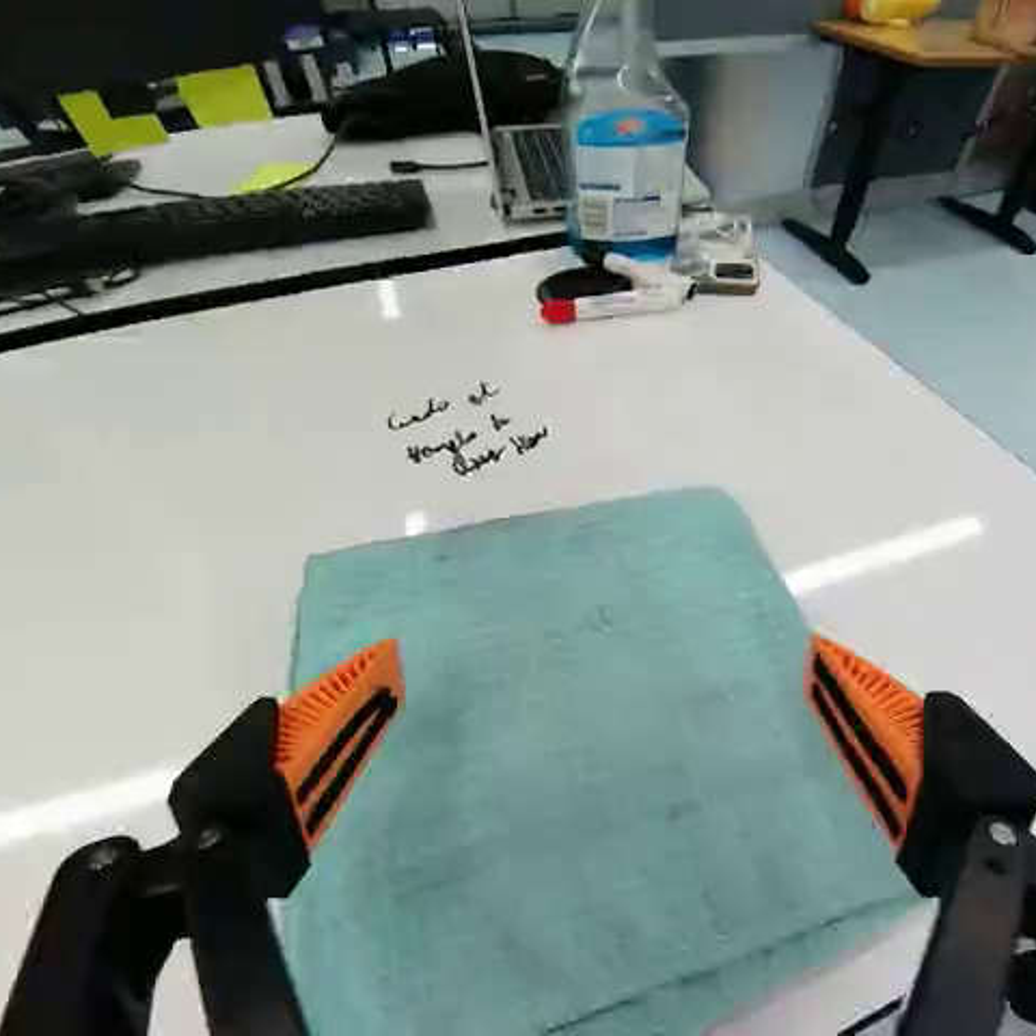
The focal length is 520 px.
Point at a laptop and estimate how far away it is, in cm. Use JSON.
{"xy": [527, 156], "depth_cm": 63.5}
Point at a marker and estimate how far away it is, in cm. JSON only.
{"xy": [644, 301], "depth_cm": 44.2}
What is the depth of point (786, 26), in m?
1.693
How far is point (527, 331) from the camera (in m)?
0.437
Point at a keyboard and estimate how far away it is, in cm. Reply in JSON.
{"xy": [57, 249], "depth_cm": 46.6}
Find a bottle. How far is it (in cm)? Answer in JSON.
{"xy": [624, 113], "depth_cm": 41.7}
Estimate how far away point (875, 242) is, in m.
2.270
